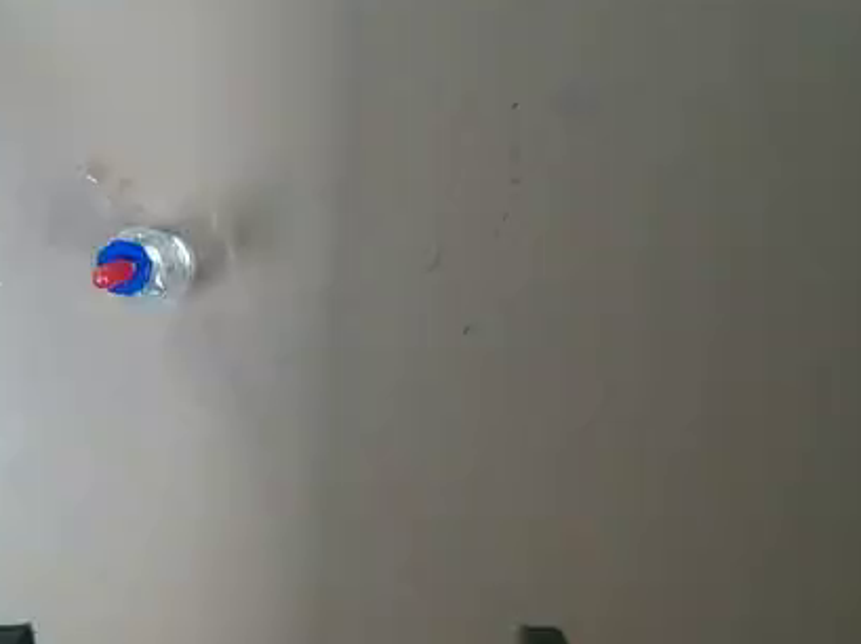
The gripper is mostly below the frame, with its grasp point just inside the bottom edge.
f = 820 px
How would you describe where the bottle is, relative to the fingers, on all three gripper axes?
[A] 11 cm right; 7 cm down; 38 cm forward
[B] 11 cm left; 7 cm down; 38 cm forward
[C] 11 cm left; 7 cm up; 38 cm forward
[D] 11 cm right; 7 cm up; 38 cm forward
C

